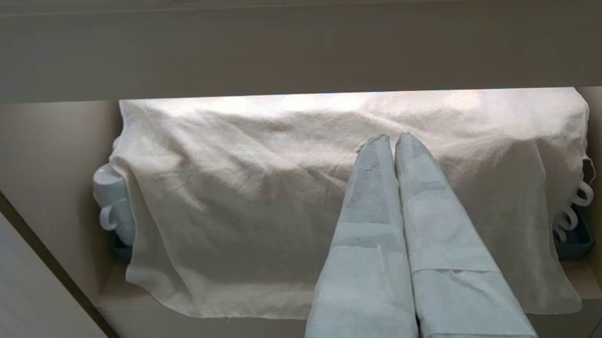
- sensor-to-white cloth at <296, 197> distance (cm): 70.1
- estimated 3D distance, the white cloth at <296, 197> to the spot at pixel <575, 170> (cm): 41.7
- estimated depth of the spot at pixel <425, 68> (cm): 41.2
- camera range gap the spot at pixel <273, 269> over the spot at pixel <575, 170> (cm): 11.7
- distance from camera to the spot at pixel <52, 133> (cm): 68.1
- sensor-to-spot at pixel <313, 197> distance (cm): 69.6
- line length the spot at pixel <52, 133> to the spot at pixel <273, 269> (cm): 37.2
